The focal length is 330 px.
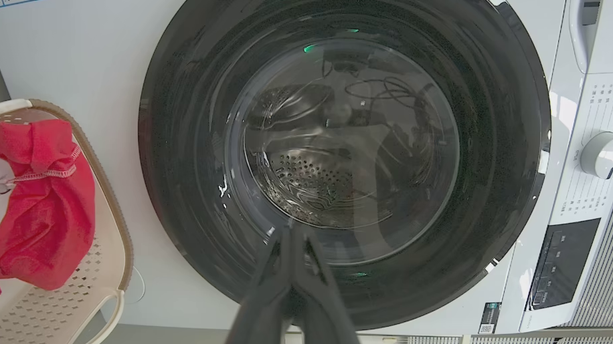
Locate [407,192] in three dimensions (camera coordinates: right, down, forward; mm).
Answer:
(128, 27, 418)

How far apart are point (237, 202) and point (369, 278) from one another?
0.653 ft

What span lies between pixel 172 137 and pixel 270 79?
13.2cm

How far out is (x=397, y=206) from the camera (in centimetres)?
42.5

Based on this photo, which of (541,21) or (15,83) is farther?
(15,83)

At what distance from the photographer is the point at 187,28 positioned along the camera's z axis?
32.6 centimetres

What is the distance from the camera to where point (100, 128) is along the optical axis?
0.40 metres

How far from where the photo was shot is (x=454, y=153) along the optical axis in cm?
37.9

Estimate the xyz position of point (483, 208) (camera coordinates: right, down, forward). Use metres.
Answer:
(0.200, 0.042, 0.370)

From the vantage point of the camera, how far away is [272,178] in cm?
44.2

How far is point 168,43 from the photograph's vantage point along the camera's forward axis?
1.096 ft

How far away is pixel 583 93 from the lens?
1.101 feet

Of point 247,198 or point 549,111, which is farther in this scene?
point 247,198

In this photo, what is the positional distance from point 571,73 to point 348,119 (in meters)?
0.23

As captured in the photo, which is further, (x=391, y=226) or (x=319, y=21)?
(x=391, y=226)

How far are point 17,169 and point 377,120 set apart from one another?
381 millimetres

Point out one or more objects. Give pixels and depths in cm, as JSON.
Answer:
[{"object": "control knob", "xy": [606, 154], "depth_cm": 35.5}]

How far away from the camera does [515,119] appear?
320 millimetres
